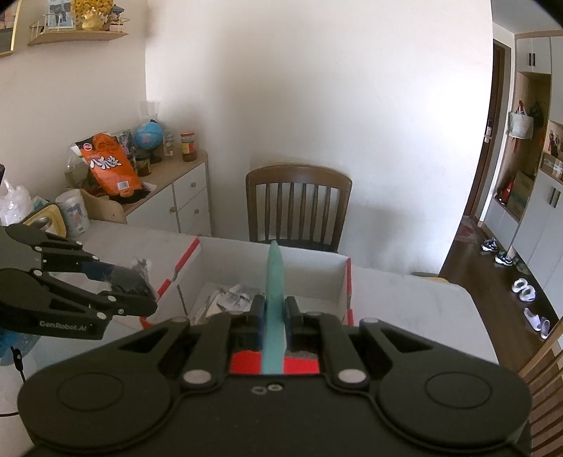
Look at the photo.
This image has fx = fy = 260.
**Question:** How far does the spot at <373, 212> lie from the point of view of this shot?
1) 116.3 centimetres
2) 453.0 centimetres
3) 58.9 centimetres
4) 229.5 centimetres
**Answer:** 1

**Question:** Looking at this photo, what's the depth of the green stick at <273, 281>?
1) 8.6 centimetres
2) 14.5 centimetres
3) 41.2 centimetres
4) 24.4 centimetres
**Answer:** 2

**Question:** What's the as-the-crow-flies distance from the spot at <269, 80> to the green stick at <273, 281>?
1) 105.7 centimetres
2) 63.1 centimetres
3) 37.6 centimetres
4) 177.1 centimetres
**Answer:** 1

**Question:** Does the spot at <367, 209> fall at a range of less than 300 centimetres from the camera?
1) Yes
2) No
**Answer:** 1

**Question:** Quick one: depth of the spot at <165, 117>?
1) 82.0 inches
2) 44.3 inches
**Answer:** 2

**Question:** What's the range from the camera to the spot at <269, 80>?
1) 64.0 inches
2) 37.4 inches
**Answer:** 2

